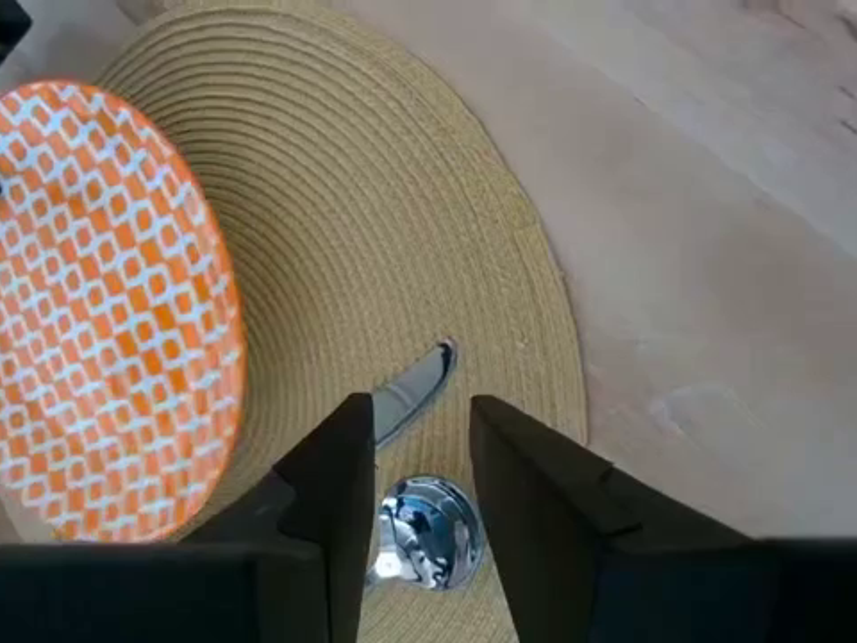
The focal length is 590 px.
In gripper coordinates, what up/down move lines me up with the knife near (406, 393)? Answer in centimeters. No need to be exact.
Down 5 centimeters.
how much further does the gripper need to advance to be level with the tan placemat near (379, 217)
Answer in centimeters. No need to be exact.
Roughly 13 centimeters.
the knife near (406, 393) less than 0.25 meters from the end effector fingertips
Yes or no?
Yes.
